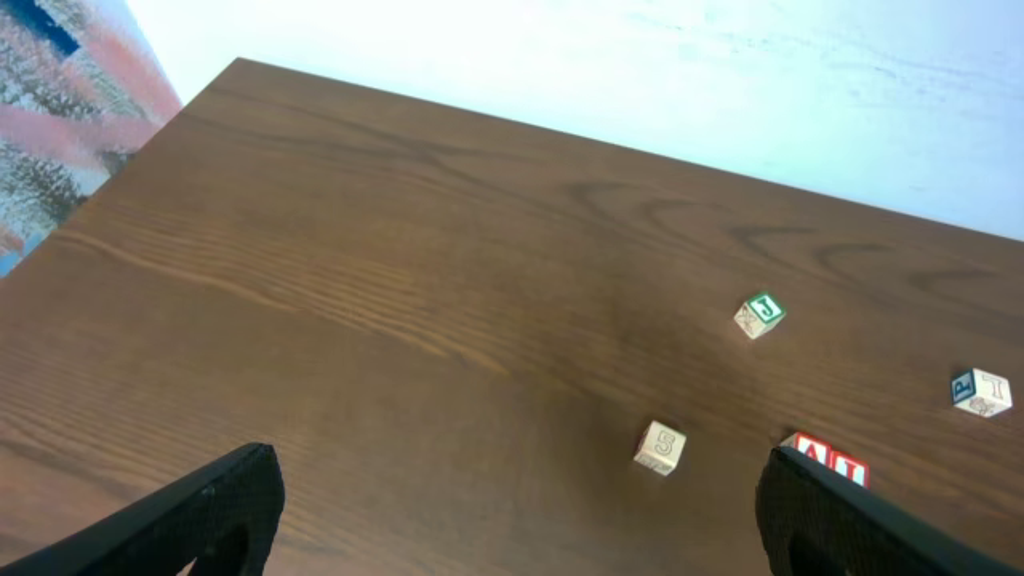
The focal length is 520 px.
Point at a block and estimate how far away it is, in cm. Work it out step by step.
Location: (980, 391)
Edge pixels: (975, 413), (988, 374)
Size in pixels = sqrt((988 - 975)**2 + (413 - 374)**2) = 41 px
Actual size ~ 3.9 cm
Depth = focal length * actual size / size in pixels = 520 * 3.9 / 41 = 49.5 cm
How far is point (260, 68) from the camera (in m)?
0.728
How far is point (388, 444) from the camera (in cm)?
44.4
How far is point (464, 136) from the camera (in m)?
0.667
